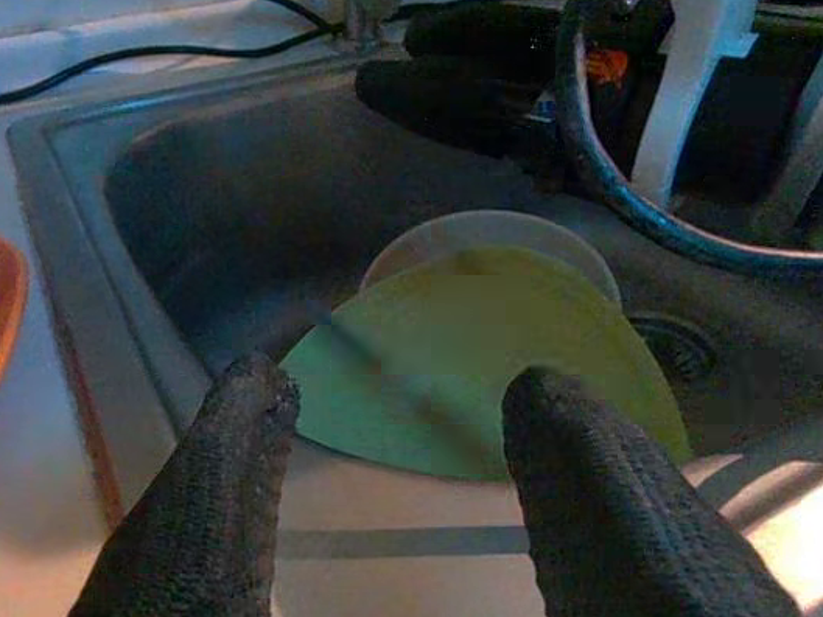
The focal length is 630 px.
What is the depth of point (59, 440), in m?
0.167
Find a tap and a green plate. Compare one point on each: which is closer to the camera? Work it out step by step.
Tap: at (360, 24), depth ~ 44.7 cm
Green plate: at (458, 325), depth ~ 36.7 cm
Comparison: 36.7 < 44.7
Answer: green plate
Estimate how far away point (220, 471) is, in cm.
7.3
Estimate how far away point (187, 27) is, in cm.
44.4
